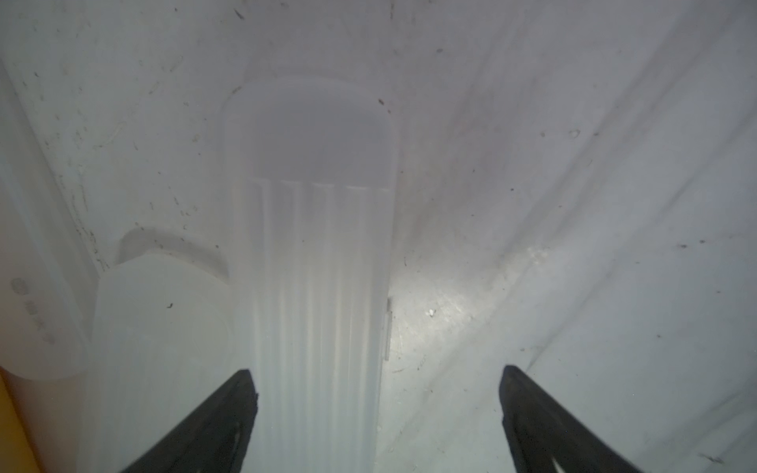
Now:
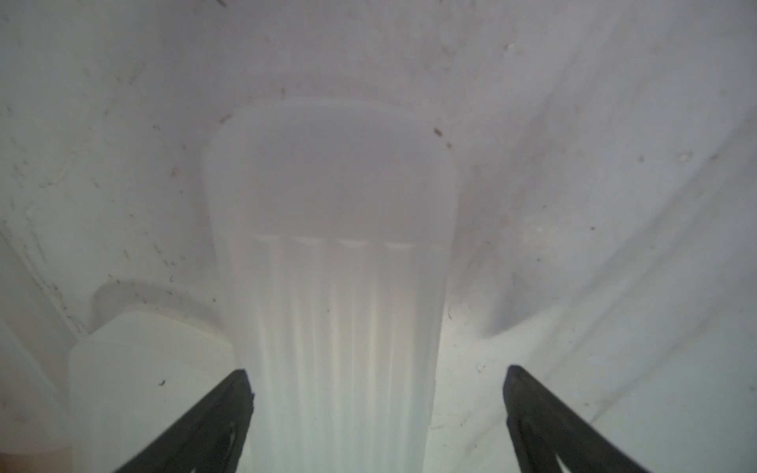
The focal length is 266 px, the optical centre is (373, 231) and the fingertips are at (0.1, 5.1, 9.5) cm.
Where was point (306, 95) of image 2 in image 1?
[294, 77]
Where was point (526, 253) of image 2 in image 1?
[463, 210]
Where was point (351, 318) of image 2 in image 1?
[322, 250]
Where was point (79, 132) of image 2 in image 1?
[129, 107]
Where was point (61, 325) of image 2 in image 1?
[91, 266]
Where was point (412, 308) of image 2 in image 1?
[367, 241]
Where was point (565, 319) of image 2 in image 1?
[498, 269]
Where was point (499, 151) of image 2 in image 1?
[436, 125]
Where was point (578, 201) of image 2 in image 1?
[499, 167]
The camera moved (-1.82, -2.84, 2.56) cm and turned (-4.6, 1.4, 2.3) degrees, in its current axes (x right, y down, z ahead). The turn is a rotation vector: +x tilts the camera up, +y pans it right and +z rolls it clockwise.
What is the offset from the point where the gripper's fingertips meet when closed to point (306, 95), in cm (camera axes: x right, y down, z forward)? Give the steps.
In image 1: (294, 77)
Lens distortion: small, but non-square pixels can throw off triangulation
Depth by eye ≈ 8.6 cm
Right of the camera ≈ -2.2 cm
Down from the camera ≈ -4.1 cm
From the fingertips = (right, down, depth) − fingertips = (-2.2, -4.1, 8.6) − (0.1, 5.1, 9.5) = (-2.3, -9.2, -0.9) cm
Would closing now pinch that exact spot? no
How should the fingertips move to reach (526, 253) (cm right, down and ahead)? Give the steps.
In image 1: (463, 210)
Lens distortion: small
With the camera's turn undone = (463, 210) rotated by (4.6, -1.4, -2.3) degrees = (455, 185)
Shift in x = 455 − 526 = -71 px
Pixels from centre = 455 − 373 = 82 px
Depth = (focal length × move right − pixels from centre × move ahead) / shift = (266 × (-1.82) − 82 × 2.56) / (-71) = (-484.12 − 209.92) / (-71) = -694.04 / (-71) = 9.8 cm
Right of the camera = (x − centre x) × depth / focal length = (526 − 373) × 9.8 / 266 = 5.6 cm
Down from the camera = (y − centre y) × depth / focal length = (253 − 231) × 9.8 / 266 = 0.8 cm
From the fingertips = (right, down, depth) − fingertips = (5.6, 0.8, 9.8) − (0.1, 5.1, 9.5) = (5.5, -4.3, 0.3) cm
Would closing now pinch that exact spot? no
